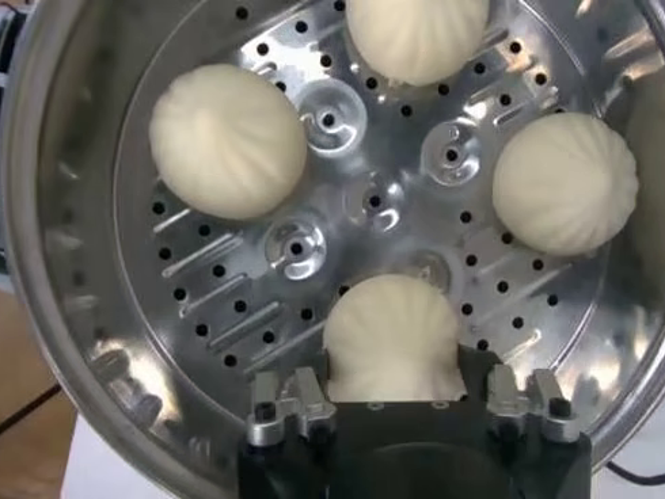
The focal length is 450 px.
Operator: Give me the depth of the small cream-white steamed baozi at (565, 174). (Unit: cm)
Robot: 20.9 centimetres
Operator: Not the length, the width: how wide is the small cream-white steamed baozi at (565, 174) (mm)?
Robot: 70 millimetres
